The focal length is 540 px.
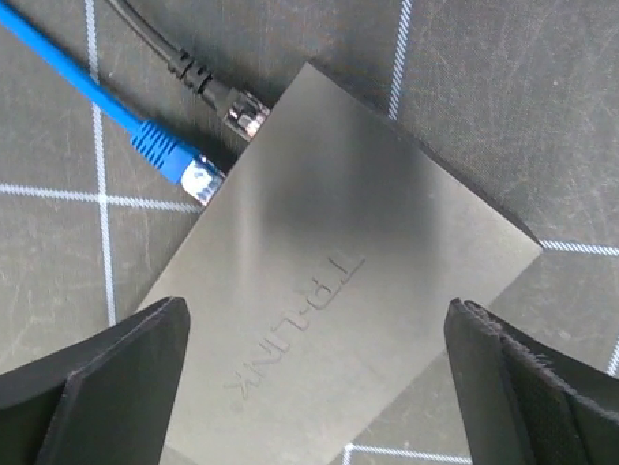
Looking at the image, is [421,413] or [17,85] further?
[421,413]

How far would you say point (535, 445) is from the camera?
0.088m

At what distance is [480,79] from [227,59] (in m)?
0.088

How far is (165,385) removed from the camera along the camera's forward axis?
129mm

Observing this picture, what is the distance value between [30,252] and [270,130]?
12.4 cm

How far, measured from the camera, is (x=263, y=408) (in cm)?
20.8

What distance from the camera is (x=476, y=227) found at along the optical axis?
17.4cm

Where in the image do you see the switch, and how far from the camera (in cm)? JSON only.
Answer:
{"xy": [316, 333], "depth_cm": 19.4}

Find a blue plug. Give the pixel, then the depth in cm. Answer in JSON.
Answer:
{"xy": [177, 158], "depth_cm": 18.7}

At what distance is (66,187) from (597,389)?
0.197 metres

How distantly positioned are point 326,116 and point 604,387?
113mm

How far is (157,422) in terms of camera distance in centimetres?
12.4

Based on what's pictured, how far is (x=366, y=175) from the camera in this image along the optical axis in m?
0.172

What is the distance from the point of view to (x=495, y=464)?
108 millimetres

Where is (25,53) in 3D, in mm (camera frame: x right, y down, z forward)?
(-103, -64, 197)

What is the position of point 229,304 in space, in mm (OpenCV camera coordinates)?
(-29, 26, 194)

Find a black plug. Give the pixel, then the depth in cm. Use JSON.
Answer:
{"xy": [235, 109], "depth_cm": 17.9}

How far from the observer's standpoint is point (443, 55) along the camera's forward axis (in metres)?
0.180

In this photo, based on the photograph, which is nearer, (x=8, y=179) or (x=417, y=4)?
(x=417, y=4)

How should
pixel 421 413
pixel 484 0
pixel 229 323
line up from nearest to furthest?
1. pixel 484 0
2. pixel 229 323
3. pixel 421 413
